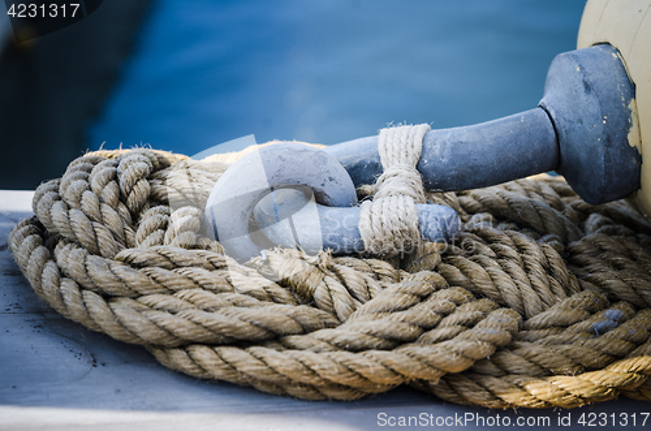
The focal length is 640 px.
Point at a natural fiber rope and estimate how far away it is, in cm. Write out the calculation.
Pixel: (395, 194)
Edge pixels: (384, 255), (406, 125)
Size in pixels = sqrt((406 - 384)^2 + (255 - 125)^2) = 132 px
Actual size: about 11.0 cm
Distance = focal length * actual size / size in pixels = 640 * 11.0 / 132 = 53.3 cm
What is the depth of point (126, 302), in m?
0.471
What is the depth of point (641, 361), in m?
0.459
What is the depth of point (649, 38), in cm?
50.7
